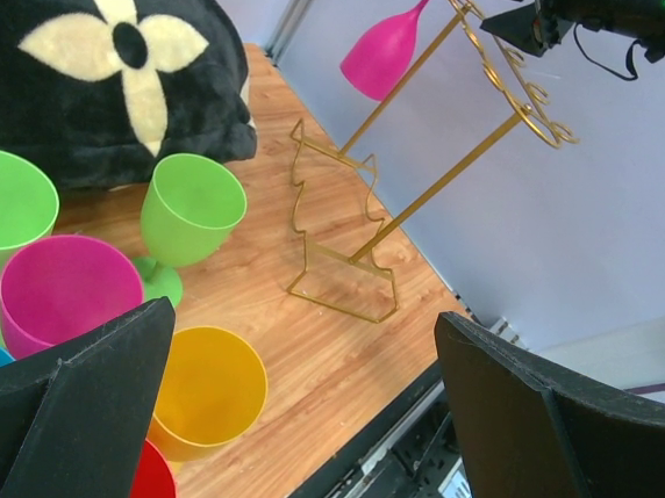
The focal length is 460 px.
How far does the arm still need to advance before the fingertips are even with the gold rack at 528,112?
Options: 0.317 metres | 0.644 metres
0.317 metres
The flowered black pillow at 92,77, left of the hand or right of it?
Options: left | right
left
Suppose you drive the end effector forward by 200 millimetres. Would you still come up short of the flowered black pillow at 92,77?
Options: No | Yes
Yes
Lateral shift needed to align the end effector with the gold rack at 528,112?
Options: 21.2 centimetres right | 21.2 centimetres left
21.2 centimetres right
